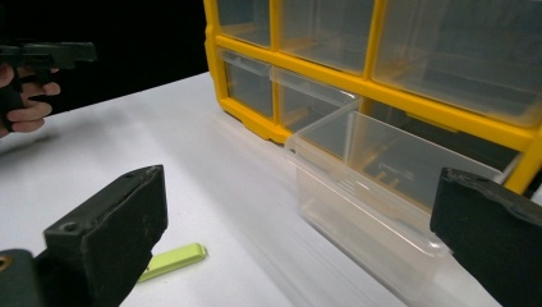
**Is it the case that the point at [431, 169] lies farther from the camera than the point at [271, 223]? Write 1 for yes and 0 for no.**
0

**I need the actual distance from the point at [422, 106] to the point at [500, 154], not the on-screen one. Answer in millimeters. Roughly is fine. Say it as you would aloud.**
Fifty-eight millimetres.

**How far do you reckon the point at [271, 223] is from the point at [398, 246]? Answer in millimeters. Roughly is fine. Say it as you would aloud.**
One hundred twenty-nine millimetres.

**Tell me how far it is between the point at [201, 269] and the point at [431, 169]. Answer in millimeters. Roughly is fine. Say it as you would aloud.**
One hundred ninety-seven millimetres.

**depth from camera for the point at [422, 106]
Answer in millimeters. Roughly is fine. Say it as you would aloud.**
Two hundred five millimetres.

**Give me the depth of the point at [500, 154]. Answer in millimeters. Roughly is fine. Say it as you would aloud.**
One hundred eighty-four millimetres.

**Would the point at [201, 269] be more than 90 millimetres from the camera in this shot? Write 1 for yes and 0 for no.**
1

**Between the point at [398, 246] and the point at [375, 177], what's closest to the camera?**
The point at [398, 246].

